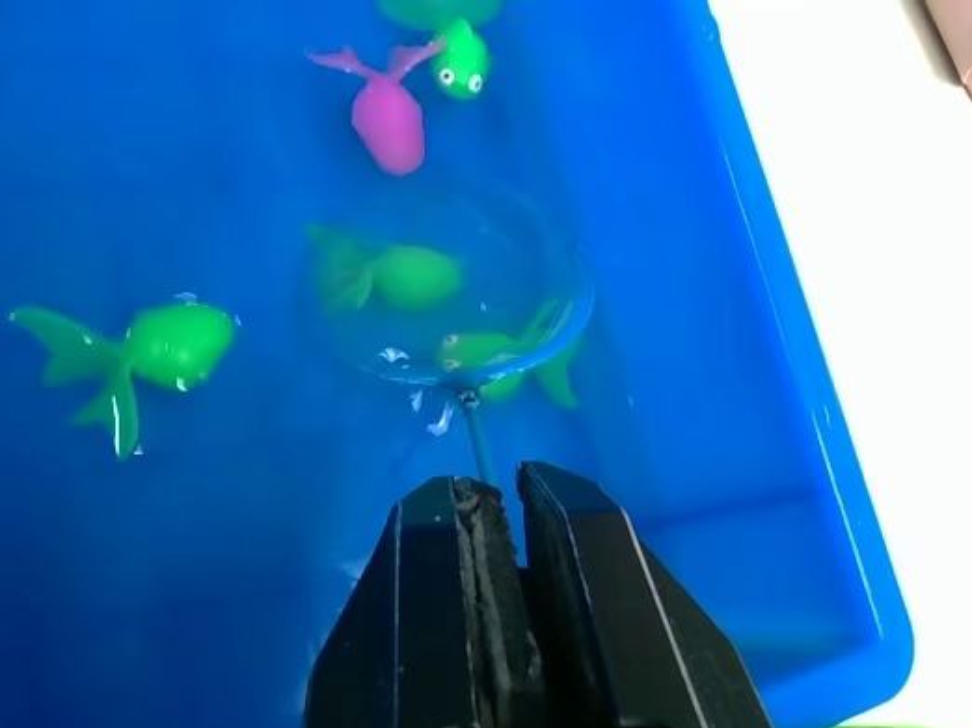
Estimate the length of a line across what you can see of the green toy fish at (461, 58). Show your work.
Physical size ≈ 1.6 cm
Edge pixels: (432, 58), (488, 58)
Size in pixels = 488 - 432 = 56 px
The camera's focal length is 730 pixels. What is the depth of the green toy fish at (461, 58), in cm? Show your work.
Depth = focal length × physical size / size in pixels = 730 × 1.6 / 56 = 20.9 cm
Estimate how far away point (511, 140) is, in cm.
20.7
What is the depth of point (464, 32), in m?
0.20
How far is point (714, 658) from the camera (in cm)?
6.2
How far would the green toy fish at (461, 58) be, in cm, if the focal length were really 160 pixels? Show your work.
Depth = focal length × physical size / size in pixels = 160 × 1.6 / 56 = 4.6 cm
